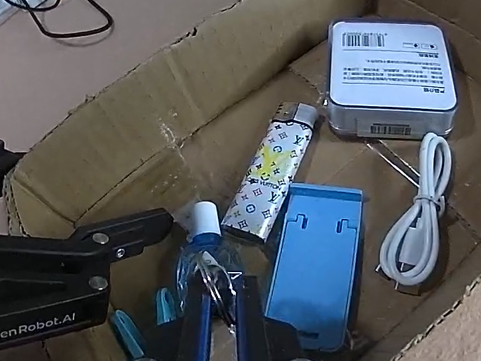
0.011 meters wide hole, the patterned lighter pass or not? No.
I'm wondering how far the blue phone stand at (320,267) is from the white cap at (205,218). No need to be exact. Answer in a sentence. The straight-line distance between the white cap and the blue phone stand is 0.06 meters.
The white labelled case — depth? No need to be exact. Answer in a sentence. The image puts the white labelled case at a depth of 0.19 meters.
